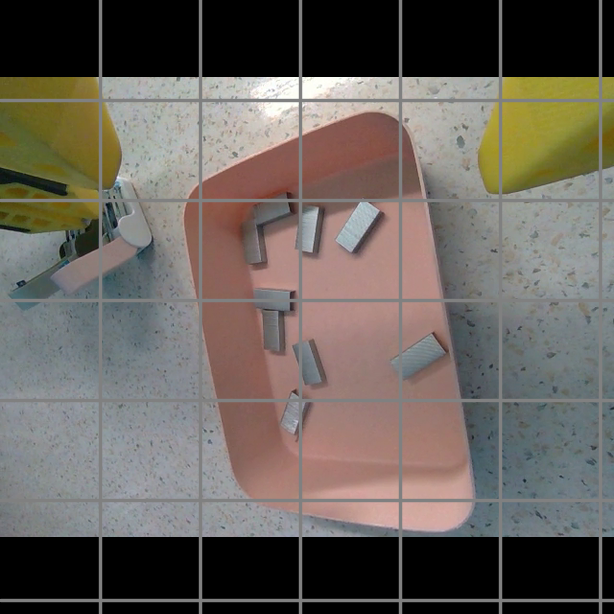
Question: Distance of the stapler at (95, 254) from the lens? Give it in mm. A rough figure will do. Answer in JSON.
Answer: {"value_mm": 250}

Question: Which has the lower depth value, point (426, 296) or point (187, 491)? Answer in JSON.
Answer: {"value": "point (426, 296)"}

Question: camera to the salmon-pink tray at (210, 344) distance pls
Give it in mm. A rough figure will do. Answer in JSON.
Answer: {"value_mm": 210}

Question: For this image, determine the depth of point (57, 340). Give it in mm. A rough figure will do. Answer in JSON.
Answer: {"value_mm": 376}

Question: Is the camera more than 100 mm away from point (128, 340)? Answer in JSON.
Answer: {"value": true}

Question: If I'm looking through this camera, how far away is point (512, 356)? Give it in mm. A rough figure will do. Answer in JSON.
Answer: {"value_mm": 174}

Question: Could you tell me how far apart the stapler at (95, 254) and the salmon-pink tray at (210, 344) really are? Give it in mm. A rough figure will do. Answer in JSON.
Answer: {"value_mm": 112}

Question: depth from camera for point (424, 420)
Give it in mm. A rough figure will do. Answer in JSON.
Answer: {"value_mm": 196}

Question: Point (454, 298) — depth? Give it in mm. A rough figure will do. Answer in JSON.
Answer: {"value_mm": 184}

